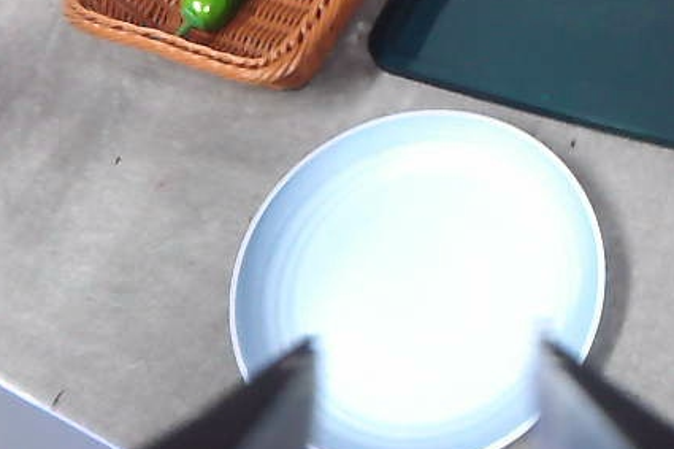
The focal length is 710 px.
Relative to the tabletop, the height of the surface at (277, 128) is 0 mm.
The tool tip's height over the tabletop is 237 mm.
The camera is 358 mm above the tabletop.
